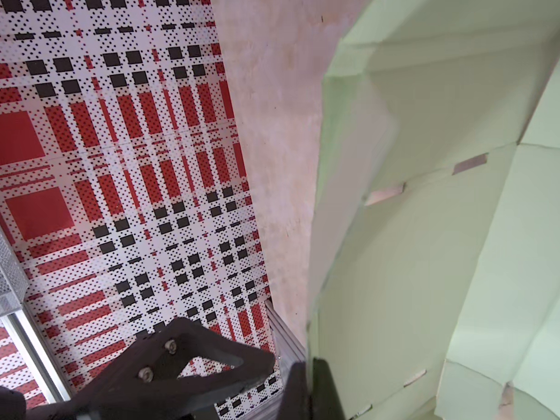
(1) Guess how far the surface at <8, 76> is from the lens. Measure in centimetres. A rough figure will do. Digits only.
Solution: 48
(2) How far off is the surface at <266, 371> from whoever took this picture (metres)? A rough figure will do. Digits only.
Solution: 0.15
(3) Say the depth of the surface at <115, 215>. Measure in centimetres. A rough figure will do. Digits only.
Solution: 59
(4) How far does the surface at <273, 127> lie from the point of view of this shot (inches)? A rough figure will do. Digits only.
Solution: 17
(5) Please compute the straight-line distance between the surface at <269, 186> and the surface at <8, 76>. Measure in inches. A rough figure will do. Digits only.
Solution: 16
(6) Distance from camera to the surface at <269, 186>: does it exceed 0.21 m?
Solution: Yes
